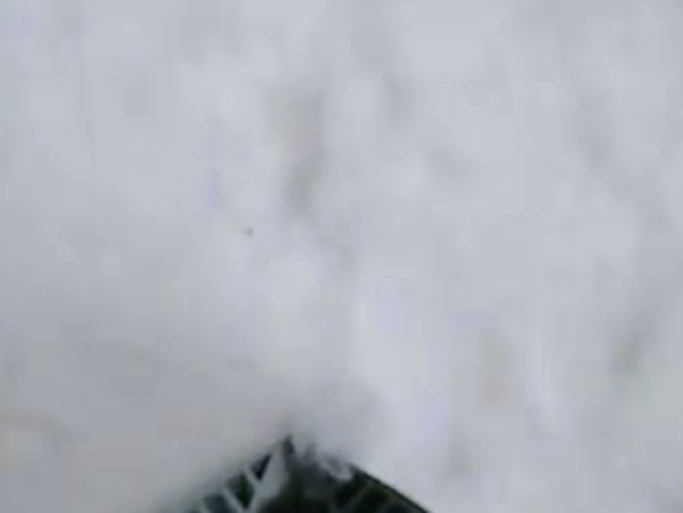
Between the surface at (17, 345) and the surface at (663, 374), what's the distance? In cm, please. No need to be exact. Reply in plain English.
As the crow flies, the surface at (17, 345) to the surface at (663, 374) is 8 cm.
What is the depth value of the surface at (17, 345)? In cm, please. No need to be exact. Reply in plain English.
The z-distance from the camera to the surface at (17, 345) is 11 cm.
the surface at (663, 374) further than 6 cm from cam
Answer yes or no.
Yes
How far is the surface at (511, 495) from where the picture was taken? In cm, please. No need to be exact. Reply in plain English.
The surface at (511, 495) is at a depth of 11 cm.
